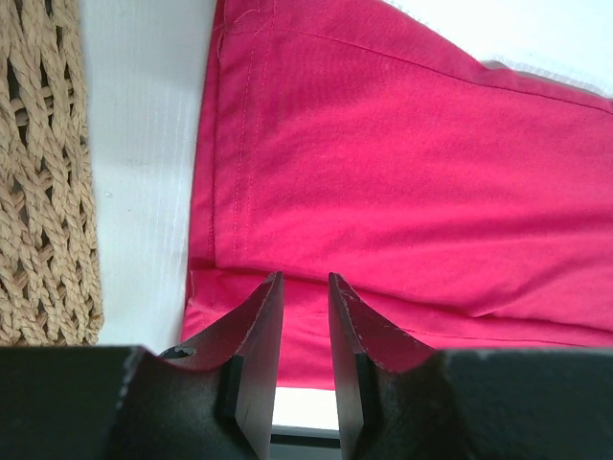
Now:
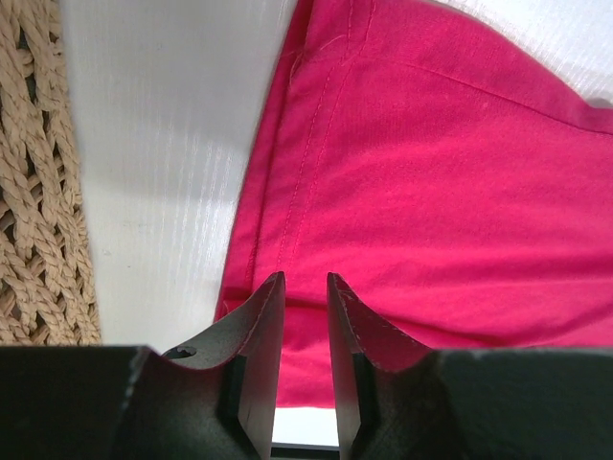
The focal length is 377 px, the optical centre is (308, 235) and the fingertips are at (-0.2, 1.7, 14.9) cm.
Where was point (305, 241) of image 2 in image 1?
[255, 207]
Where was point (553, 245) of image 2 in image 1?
[484, 204]
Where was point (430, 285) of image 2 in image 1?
[378, 249]
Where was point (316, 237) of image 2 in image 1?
[265, 202]
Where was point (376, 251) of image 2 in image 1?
[322, 215]
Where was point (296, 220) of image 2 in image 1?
[245, 187]
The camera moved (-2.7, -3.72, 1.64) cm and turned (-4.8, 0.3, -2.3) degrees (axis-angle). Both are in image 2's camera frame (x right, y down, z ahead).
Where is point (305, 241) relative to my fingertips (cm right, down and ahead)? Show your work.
In image 1: (255, 207)
Lens distortion: small
Corrected for the turn = (255, 207) rotated by (4.8, -0.3, 2.3) degrees = (254, 173)
Shift in y = 173 − 241 = -68 px
Pixels from centre = 173 − 235 = -62 px
Depth = (focal length × move down − pixels from centre × move ahead) ÷ shift = (377 × (-3.72) − (-62) × 1.64) ÷ (-68) = (-1402.44 − (-101.68)) ÷ (-68) = -1300.76 ÷ (-68) = 19.1 cm
Right of the camera = (x − centre x) × depth ÷ focal length = (305 − 308) × 19.1 ÷ 377 = -0.2 cm
Down from the camera = (y − centre y) × depth ÷ focal length = (241 − 235) × 19.1 ÷ 377 = 0.3 cm
Offset = (right, down, depth) − fingertips = (-0.2, 0.3, 19.1) − (-0.2, 1.7, 14.9) = (0.0, -1.4, 4.2) cm
Between the fingers? no
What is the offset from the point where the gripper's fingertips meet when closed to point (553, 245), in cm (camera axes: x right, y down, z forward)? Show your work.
In image 1: (484, 204)
Lens distortion: small
Corrected for the turn = (484, 204) rotated by (4.8, -0.3, 2.3) degrees = (485, 179)
Shift in x = 485 − 553 = -68 px
Pixels from centre = 485 − 308 = 177 px
Depth = (focal length × move right − pixels from centre × move ahead) ÷ shift = (377 × (-2.7) − 177 × 1.64) ÷ (-68) = (-1017.9 − 290.28) ÷ (-68) = -1308.18 ÷ (-68) = 19.2 cm
Right of the camera ≈ 12.6 cm
Down from the camera ≈ 0.5 cm
Offset = (right, down, depth) − fingertips = (12.6, 0.5, 19.2) − (-0.2, 1.7, 14.9) = (12.8, -1.2, 4.3) cm
Between the fingers? no
